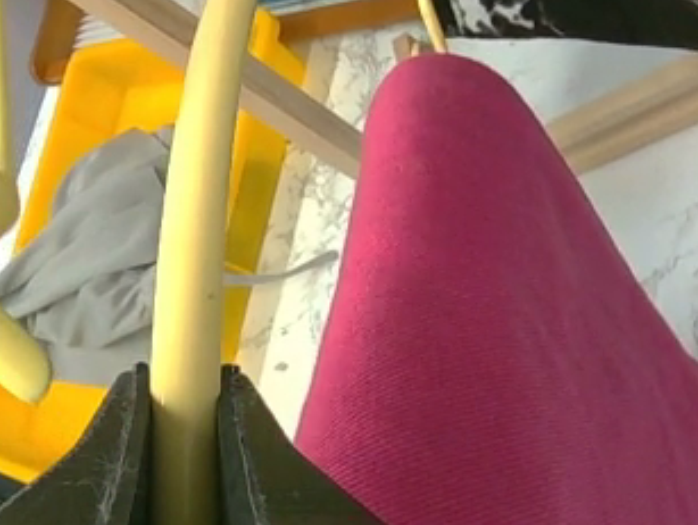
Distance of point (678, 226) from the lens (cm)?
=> 48.7 cm.
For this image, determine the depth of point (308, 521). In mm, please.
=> 85 mm.
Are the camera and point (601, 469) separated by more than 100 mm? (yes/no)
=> Yes.
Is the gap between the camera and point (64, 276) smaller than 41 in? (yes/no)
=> Yes.
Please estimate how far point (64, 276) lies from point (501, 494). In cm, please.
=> 47.2 cm.
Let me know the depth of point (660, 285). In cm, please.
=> 48.3 cm.
